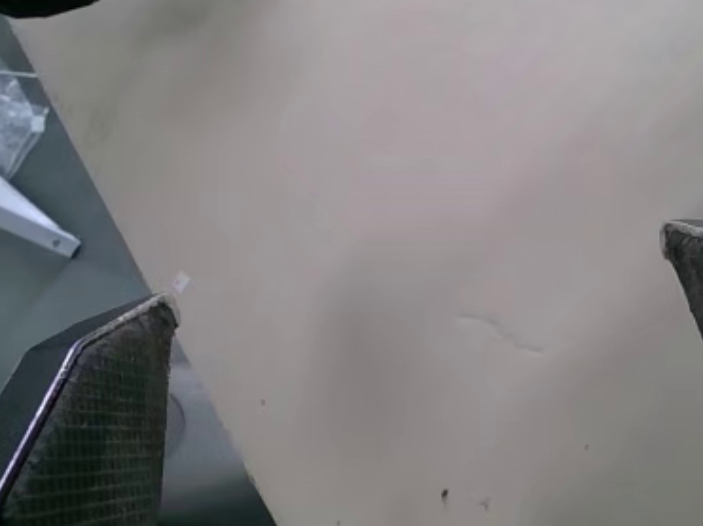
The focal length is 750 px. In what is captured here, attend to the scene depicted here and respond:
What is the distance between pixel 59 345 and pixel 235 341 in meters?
0.079

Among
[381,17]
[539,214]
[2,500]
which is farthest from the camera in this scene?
[381,17]

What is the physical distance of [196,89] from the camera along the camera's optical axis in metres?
0.201

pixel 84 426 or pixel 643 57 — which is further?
pixel 643 57

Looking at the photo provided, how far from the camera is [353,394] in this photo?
0.139m

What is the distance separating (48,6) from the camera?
0.589 ft

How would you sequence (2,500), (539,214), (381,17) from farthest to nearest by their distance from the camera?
(381,17) → (539,214) → (2,500)

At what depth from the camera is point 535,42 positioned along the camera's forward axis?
0.150 m

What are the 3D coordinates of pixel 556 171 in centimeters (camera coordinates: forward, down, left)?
(13.7, -1.7, -3.8)

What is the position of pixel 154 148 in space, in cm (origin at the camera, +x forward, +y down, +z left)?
(20.2, -3.1, 5.3)

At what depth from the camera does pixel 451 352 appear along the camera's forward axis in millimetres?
134

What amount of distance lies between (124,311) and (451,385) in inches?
2.45

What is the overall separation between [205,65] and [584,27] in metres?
0.103

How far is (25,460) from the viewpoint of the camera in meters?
0.065

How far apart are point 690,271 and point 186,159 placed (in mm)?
133

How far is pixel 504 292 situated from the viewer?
0.436 ft

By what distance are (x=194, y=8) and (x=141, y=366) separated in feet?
0.499

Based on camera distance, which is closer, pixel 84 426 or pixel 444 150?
pixel 84 426

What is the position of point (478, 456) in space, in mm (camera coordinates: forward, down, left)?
(124, 32, -21)

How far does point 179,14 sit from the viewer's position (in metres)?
0.217

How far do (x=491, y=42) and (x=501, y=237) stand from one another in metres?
0.046

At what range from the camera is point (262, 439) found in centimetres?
14.5
